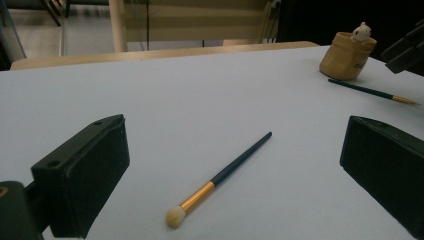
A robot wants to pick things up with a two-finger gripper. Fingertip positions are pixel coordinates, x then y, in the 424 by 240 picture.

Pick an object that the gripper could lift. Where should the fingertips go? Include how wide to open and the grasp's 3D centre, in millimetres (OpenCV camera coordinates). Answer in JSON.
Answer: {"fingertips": [[220, 160], [244, 178]], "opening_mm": 30, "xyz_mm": [19, 47, 207]}

